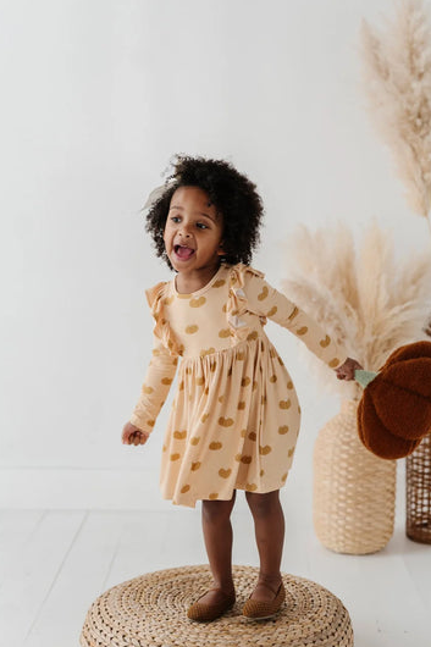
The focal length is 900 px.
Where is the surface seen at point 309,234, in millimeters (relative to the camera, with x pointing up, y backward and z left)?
(217, -2197, -231)

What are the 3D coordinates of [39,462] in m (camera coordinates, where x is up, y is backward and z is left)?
(-0.40, -2.59, 0.51)

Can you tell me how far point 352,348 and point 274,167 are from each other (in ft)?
1.99

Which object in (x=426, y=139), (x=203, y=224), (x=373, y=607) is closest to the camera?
(x=203, y=224)

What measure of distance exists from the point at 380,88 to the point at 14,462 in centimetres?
145

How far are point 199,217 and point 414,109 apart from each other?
93cm

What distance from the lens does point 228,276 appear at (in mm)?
1612

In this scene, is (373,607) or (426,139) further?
(426,139)

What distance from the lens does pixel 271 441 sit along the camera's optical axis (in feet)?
5.23

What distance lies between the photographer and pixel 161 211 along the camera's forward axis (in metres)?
1.67

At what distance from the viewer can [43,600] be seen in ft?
6.29

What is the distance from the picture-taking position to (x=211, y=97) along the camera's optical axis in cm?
247

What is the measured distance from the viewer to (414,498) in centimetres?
235

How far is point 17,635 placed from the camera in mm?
1734

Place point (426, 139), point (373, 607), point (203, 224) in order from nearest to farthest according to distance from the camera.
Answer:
point (203, 224), point (373, 607), point (426, 139)

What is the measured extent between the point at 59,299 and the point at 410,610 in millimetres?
1279

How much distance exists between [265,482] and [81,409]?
1.10 meters

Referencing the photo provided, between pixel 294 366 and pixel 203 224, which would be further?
pixel 294 366

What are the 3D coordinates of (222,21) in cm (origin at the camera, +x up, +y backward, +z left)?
(83, -244, -2)

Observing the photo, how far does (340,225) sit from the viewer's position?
2250mm

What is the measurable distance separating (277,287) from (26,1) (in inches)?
41.2

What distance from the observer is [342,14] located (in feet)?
7.95

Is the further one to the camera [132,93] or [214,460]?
[132,93]
